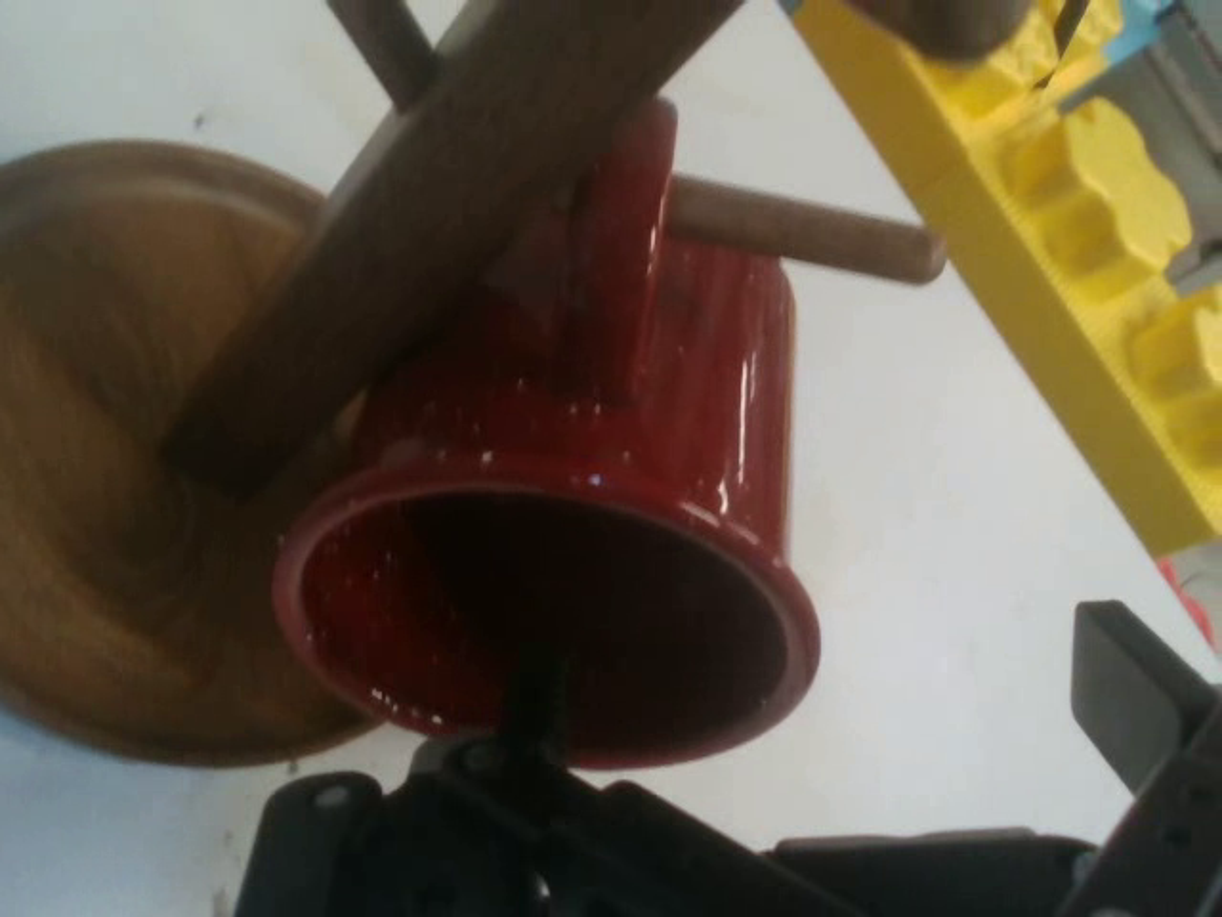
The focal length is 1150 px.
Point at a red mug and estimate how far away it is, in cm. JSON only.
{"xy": [569, 486], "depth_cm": 17.8}
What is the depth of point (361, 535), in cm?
24.3
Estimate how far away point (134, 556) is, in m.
0.250
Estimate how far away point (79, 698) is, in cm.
23.6
